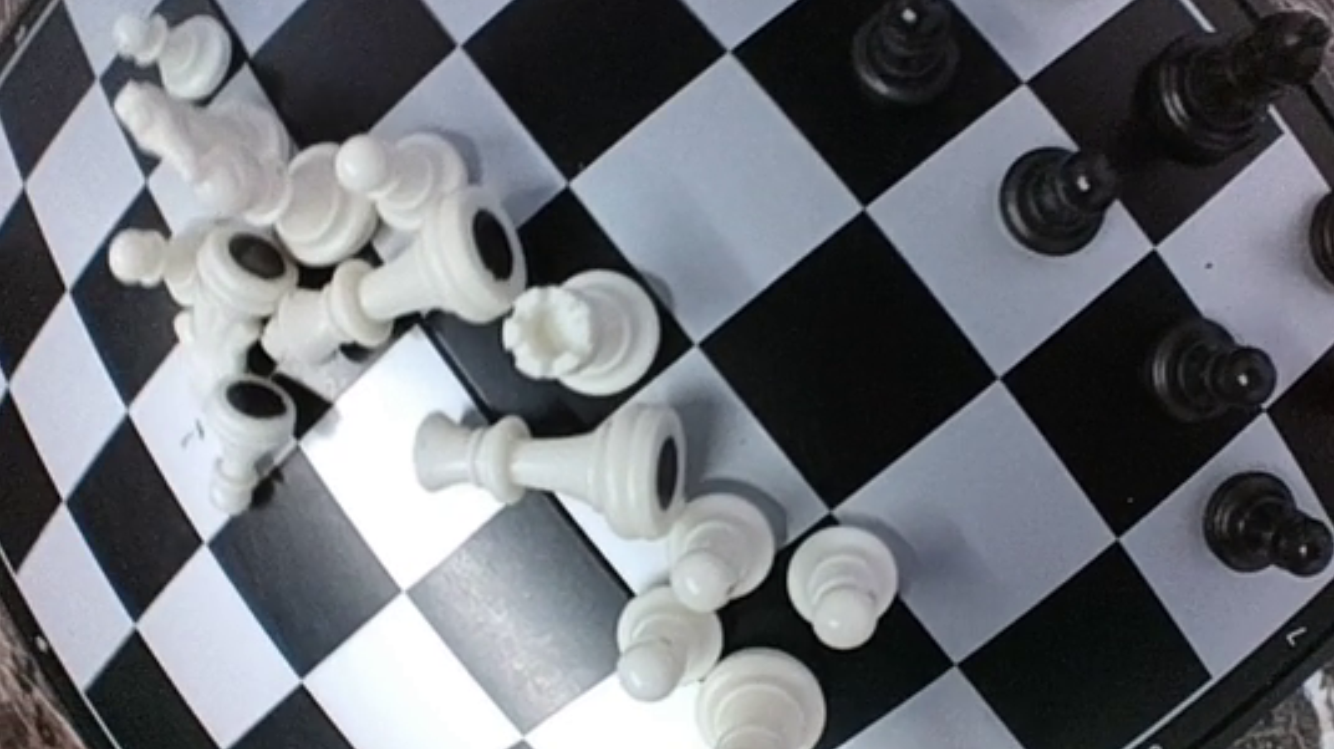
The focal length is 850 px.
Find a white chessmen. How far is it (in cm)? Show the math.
Pixel: (762, 700)
Endpoints: (705, 741), (815, 741)
Span in pixels = 815 − 705 = 110 px
Real span ≈ 1.6 cm
Distance = focal length × real span ÷ span in pixels = 850 × 1.6 ÷ 110 = 12.4 cm
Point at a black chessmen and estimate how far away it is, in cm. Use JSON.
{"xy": [1253, 526], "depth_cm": 11.1}
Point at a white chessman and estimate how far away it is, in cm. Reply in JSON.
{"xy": [583, 332], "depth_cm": 9.9}
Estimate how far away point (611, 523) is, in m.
0.111
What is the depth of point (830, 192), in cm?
12.2
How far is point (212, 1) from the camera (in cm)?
12.9
